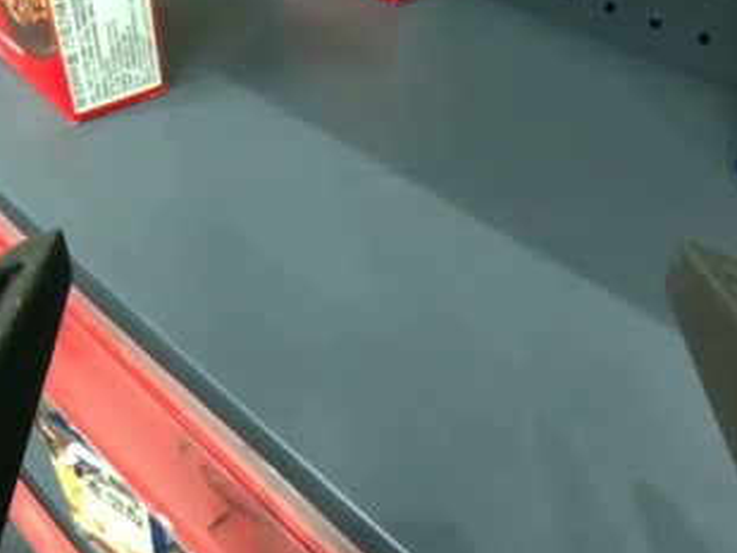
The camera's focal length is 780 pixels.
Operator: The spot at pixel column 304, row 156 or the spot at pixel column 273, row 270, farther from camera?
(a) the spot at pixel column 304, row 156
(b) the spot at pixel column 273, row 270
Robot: (a)
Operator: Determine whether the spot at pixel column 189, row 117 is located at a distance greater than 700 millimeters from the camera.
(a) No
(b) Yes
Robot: (a)
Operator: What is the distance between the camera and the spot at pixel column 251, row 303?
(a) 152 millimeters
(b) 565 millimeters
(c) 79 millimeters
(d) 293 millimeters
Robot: (d)
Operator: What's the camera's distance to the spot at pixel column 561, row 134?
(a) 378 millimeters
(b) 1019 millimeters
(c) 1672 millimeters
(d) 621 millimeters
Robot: (a)
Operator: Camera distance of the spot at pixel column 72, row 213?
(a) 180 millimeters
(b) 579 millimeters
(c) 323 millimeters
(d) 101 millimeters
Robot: (c)
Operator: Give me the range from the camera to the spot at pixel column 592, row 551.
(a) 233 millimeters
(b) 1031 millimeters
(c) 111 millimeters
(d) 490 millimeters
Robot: (a)
